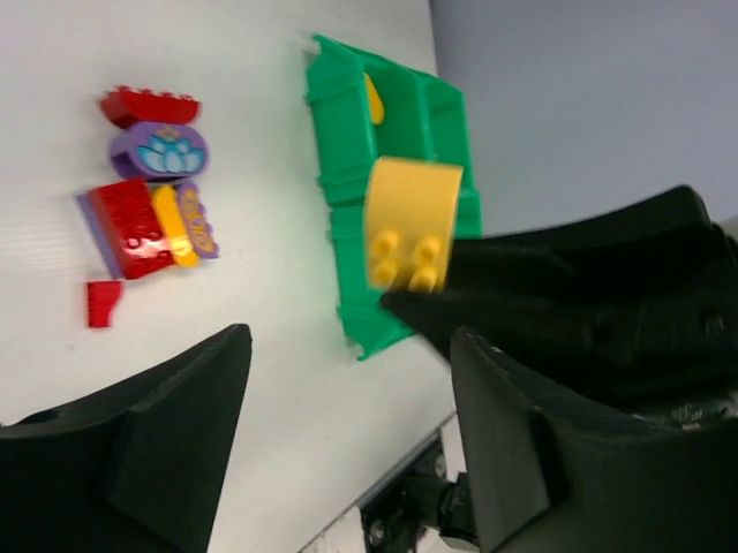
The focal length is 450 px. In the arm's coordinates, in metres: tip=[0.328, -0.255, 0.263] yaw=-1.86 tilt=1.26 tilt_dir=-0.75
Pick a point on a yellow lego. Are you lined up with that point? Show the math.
Yellow lego: pixel (411, 192)
Spot straight below the gripper: (54, 338)
Gap right in the picture ≈ 0.014 m
Gap up in the picture ≈ 0.050 m
Picture right, in the arm's axes = (cos(yaw), sin(yaw)) = (cos(-1.86), sin(-1.86)) = (-0.285, -0.958)
Picture up, in the arm's axes = (-sin(yaw), cos(yaw)) = (0.958, -0.285)
Move = gap right * picture right + gap up * picture up = 0.014 * (-0.285, -0.958) + 0.050 * (0.958, -0.285) = (0.044, -0.028) m
Target = tip + move = (0.328, -0.255) + (0.044, -0.028) = (0.372, -0.283) m
Distance to move = sqrt(0.044^2 + (-0.028)^2) = 0.052 m
Lined up (within 0.02 m)? 0.052 >= 0.02, so no
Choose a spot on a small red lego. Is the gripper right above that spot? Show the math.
Small red lego: pixel (104, 293)
Spot straight below the gripper: (54, 338)
Gap right in the picture ≈ 0.022 m
Gap up in the picture ≈ 0.031 m
Picture right, in the arm's axes = (cos(yaw), sin(yaw)) = (cos(-1.86), sin(-1.86)) = (-0.285, -0.958)
Picture up, in the arm's axes = (-sin(yaw), cos(yaw)) = (0.958, -0.285)
Move = gap right * picture right + gap up * picture up = 0.022 * (-0.285, -0.958) + 0.031 * (0.958, -0.285) = (0.023, -0.030) m
Target = tip + move = (0.328, -0.255) + (0.023, -0.030) = (0.351, -0.285) m
Distance to move = sqrt(0.023^2 + (-0.030)^2) = 0.038 m
Lined up (within 0.02 m)? 0.038 >= 0.02, so no
